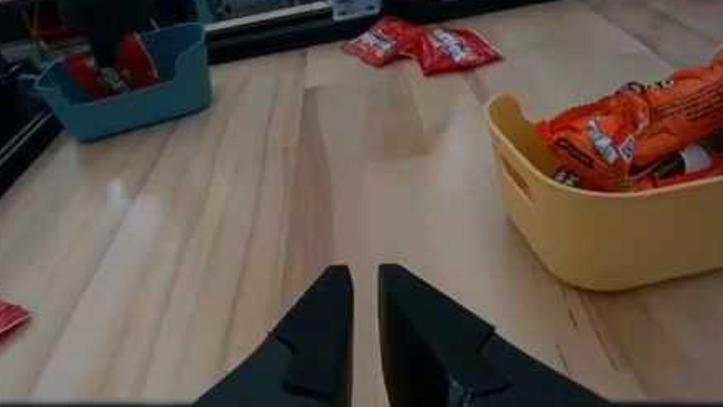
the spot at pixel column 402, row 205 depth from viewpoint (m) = 0.31
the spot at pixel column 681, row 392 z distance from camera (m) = 0.20
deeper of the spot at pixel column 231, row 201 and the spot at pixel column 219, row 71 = spot at pixel column 219, row 71
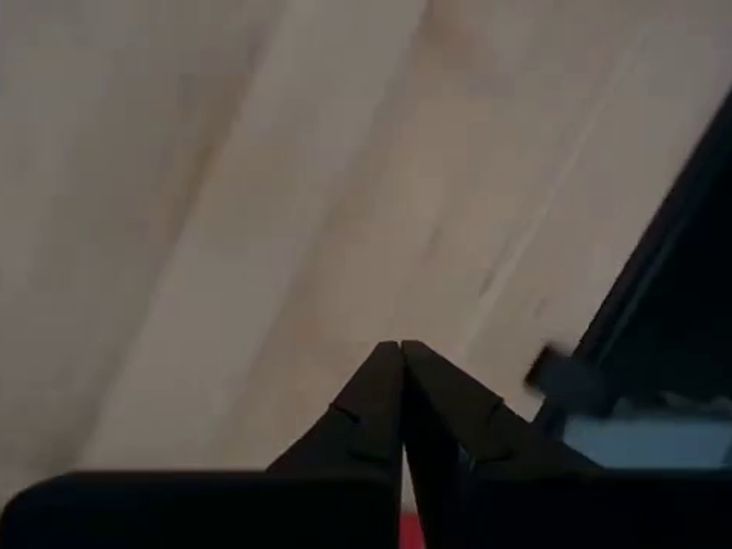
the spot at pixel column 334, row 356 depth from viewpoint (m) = 0.22
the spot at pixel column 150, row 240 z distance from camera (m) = 0.18
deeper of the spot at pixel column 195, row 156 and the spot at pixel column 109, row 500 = spot at pixel column 195, row 156
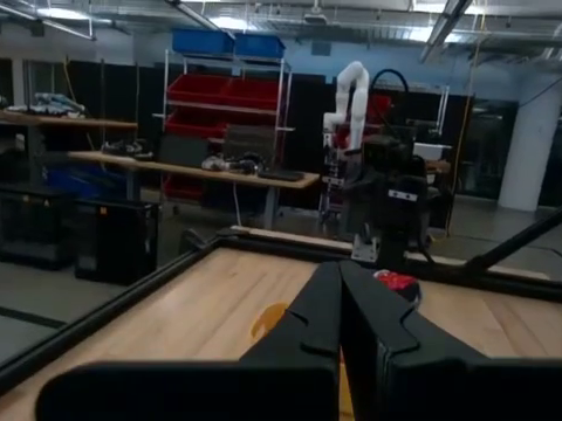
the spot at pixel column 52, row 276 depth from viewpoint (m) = 2.53
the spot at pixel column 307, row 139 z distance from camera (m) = 3.64
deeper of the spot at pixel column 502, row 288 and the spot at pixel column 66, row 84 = spot at pixel column 66, row 84
